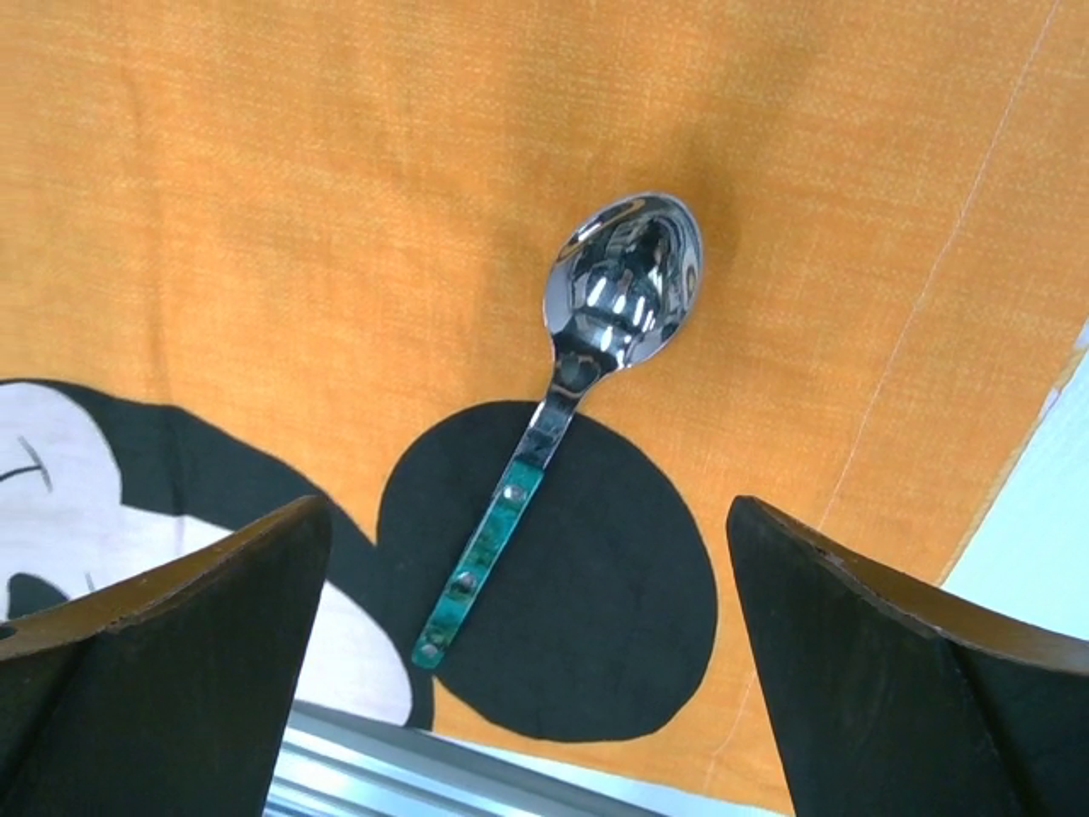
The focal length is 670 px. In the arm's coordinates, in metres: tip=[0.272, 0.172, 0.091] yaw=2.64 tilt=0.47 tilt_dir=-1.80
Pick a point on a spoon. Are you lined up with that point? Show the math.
Spoon: pixel (548, 428)
Going straight down, the gripper lands at: (560, 388)
Gap right in the picture ≈ -0.003 m
Gap up in the picture ≈ -0.014 m
Picture right, in the arm's axes = (cos(yaw), sin(yaw)) = (cos(2.64), sin(2.64)) = (-0.877, 0.481)
Picture up, in the arm's axes = (-sin(yaw), cos(yaw)) = (-0.481, -0.877)
Move = gap right * picture right + gap up * picture up = -0.003 * (-0.877, 0.481) + (-0.014) * (-0.481, -0.877) = (0.009, 0.011) m
New position = tip + move = (0.272, 0.172) + (0.009, 0.011) = (0.281, 0.183) m
Length of the move = sqrt(0.009^2 + 0.011^2) = 0.014 m
Lined up (within 0.02 m)? 0.014 < 0.02, so yes
